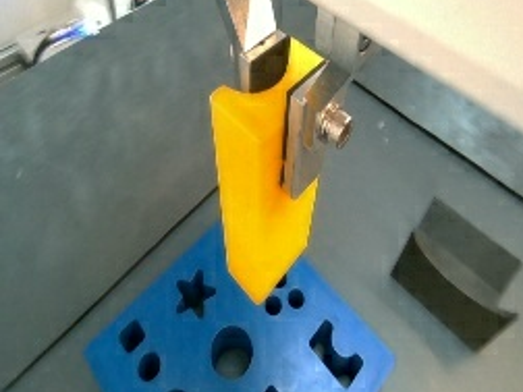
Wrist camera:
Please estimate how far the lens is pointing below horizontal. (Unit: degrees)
48
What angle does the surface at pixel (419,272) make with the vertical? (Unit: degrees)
0
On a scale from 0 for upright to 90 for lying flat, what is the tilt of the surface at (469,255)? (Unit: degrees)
38
